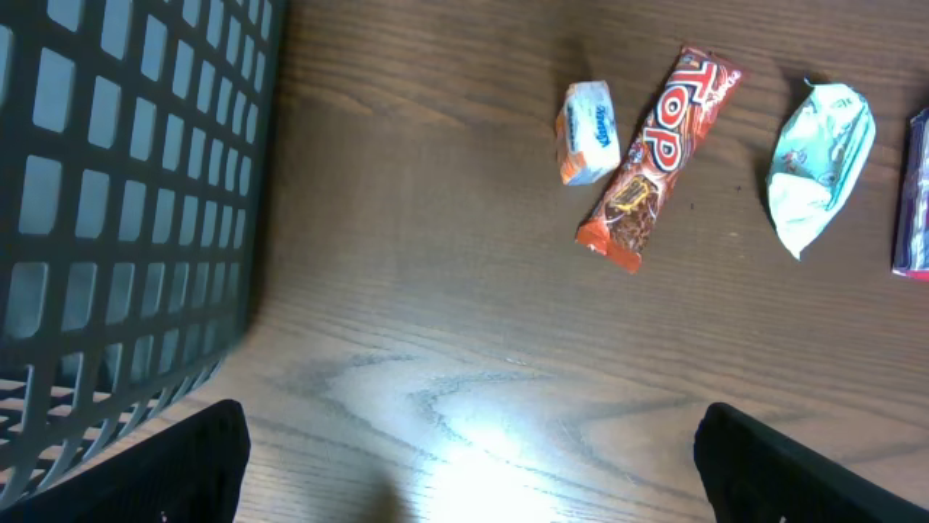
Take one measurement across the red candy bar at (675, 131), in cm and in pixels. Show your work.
Actual size ~ 16.6 cm
Edge pixels: (605, 254), (718, 58)
Apparent size = sqrt((718 - 605)**2 + (254 - 58)**2) = 226 px
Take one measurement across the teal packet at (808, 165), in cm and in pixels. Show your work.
Actual size ~ 5.5 cm
Edge pixels: (777, 150), (852, 187)
Apparent size = sqrt((852 - 777)**2 + (187 - 150)**2) = 84 px
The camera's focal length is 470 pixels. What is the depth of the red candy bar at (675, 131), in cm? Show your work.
Distance from the camera = focal length * actual size / apparent size = 470 * 16.6 / 226 = 34.5 cm
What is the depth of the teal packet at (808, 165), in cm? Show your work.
Distance from the camera = focal length * actual size / apparent size = 470 * 5.5 / 84 = 30.8 cm
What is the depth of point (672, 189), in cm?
35.9
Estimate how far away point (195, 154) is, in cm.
24.8
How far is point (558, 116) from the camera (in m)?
0.349
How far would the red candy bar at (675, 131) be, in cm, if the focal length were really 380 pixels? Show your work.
Distance from the camera = focal length * actual size / apparent size = 380 * 16.6 / 226 = 27.9 cm
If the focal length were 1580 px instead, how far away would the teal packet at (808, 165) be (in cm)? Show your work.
Distance from the camera = focal length * actual size / apparent size = 1580 * 5.5 / 84 = 103.5 cm
